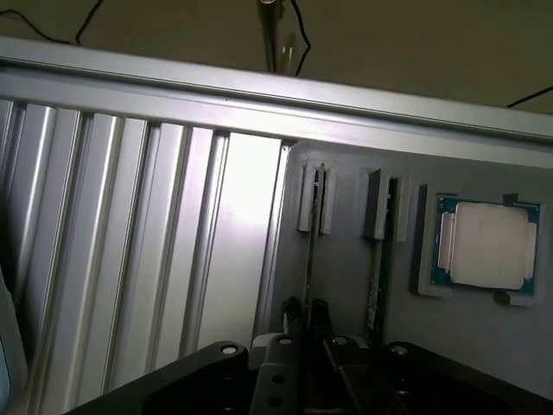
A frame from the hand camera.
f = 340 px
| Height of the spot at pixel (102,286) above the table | 0 millimetres |
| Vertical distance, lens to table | 192 millimetres |
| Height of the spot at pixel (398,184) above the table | 28 millimetres |
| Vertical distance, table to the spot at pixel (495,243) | 23 millimetres |
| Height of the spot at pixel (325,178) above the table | 26 millimetres |
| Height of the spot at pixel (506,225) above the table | 23 millimetres |
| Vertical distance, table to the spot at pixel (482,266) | 23 millimetres |
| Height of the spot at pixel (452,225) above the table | 21 millimetres |
